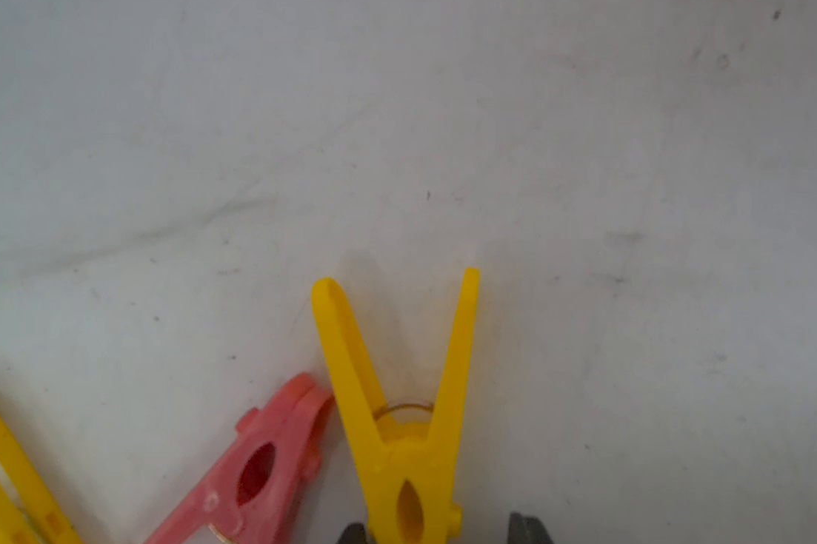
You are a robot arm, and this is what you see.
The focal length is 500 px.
Q1. Would the NumPy slice img[:, :img.shape[1] // 2] include the red clothespin near (244, 499)?
A1. Yes

Q2. Taking x to grow rightward, would the offset dx = x_object - x_centre for the red clothespin near (244, 499) be negative or positive?
A2. Negative

